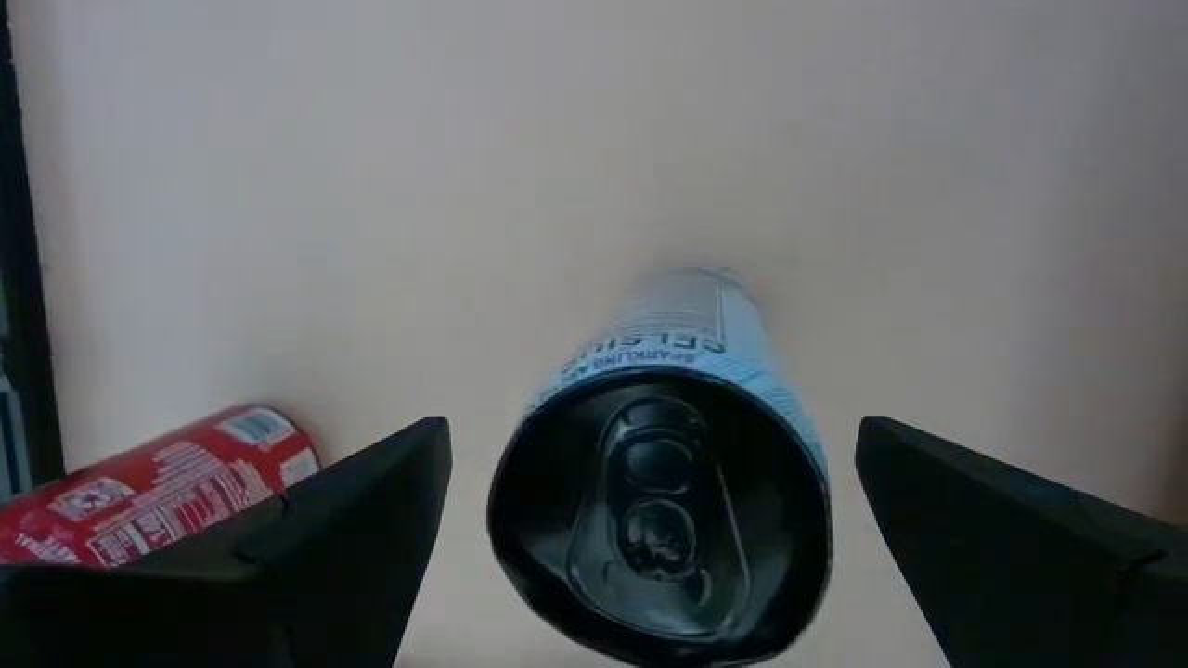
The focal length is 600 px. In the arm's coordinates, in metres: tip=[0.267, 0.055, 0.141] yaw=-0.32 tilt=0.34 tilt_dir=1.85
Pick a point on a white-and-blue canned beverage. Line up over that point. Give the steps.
White-and-blue canned beverage: at (661, 511)
Spot straight below the gripper: (655, 445)
Gap right in the picture ≈ 0.003 m
Gap up in the picture ≈ -0.006 m
Picture right, in the arm's axes = (cos(yaw), sin(yaw)) = (cos(-0.32), sin(-0.32)) = (0.949, -0.315)
Picture up, in the arm's axes = (-sin(yaw), cos(yaw)) = (0.315, 0.949)
Move = gap right × picture right + gap up × picture up = 0.003 × (0.949, -0.315) + (-0.006) × (0.315, 0.949) = (0.001, -0.007) m
Goal = tip + move = (0.267, 0.055) + (0.001, -0.007) = (0.268, 0.048) m
Distance to move = √(0.001² + (-0.007)²) = 0.007 m
Lined up before moving (within 0.02 m)? 0.007 < 0.02, so yes
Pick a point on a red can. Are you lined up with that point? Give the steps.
Red can: at (151, 492)
Spot straight below the gripper: (655, 445)
Gap right in the picture ≈ -0.185 m
Gap up in the picture ≈ -0.041 m
Picture right, in the arm's axes = (cos(yaw), sin(yaw)) = (cos(-0.32), sin(-0.32)) = (0.949, -0.315)
Picture up, in the arm's axes = (-sin(yaw), cos(yaw)) = (0.315, 0.949)
Move = gap right × picture right + gap up × picture up = -0.185 × (0.949, -0.315) + (-0.041) × (0.315, 0.949) = (-0.188, 0.019) m
Goal = tip + move = (0.267, 0.055) + (-0.188, 0.019) = (0.079, 0.074) m
Distance to move = √((-0.188)² + 0.019²) = 0.189 m
Lined up (within 0.02 m)? 0.189 ≥ 0.02, so no
